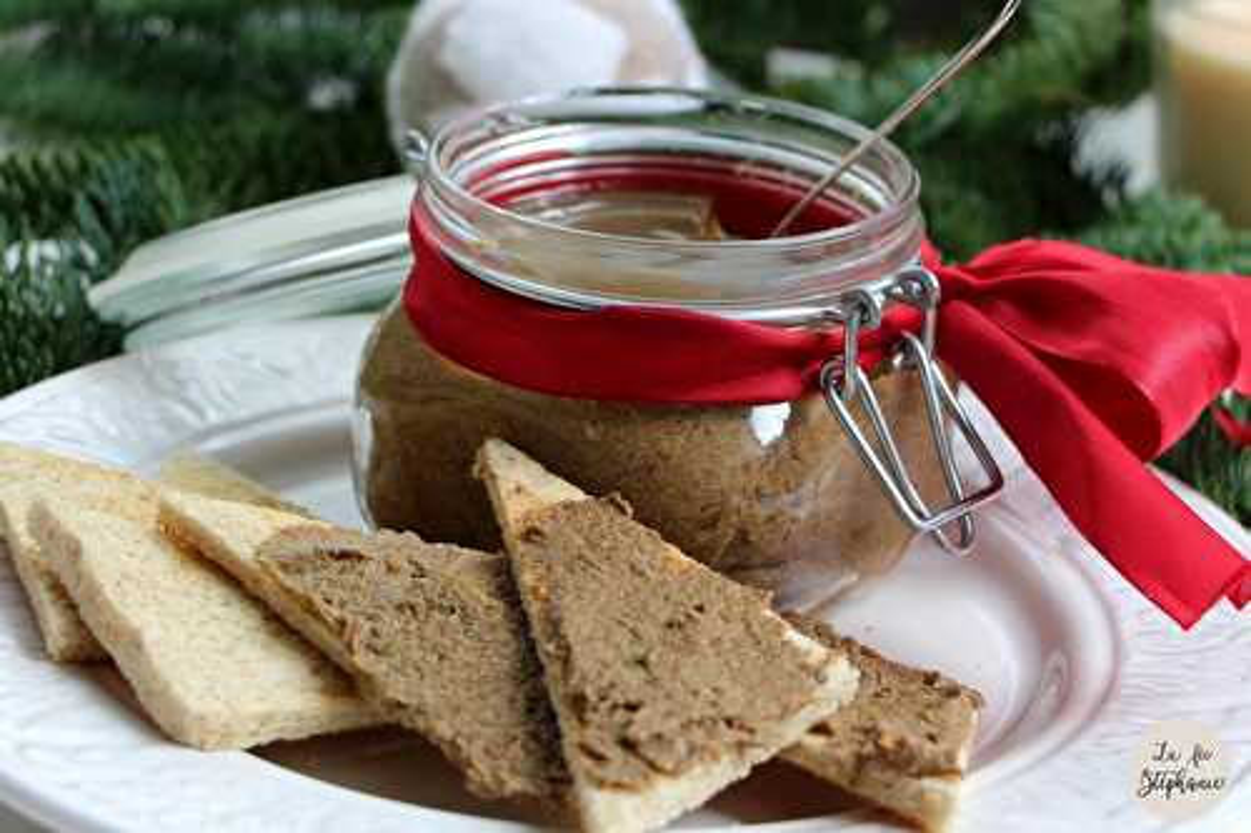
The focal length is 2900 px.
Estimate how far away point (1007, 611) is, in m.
0.56
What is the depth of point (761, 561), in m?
0.52
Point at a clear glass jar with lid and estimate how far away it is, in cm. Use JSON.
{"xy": [686, 256], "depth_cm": 49.7}
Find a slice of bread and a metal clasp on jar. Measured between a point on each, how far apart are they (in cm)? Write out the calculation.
Slice of bread: pixel (401, 631), depth ≈ 48.2 cm
Metal clasp on jar: pixel (936, 411), depth ≈ 50.8 cm
Difference across the image ≈ 9.9 cm
Depth difference = 50.8 - 48.2 = 2.6 cm
Distance = √(difference across the image² + depth difference²) = √(9.9² + 2.6²) = 10.2 cm
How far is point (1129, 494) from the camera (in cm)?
52.2
